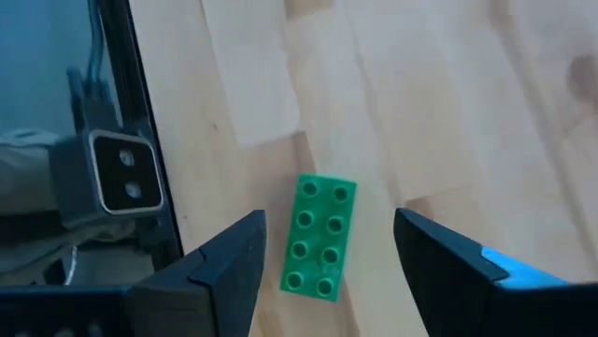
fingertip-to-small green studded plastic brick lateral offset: Left 0.004 m
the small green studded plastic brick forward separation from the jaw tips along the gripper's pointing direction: 0.040 m
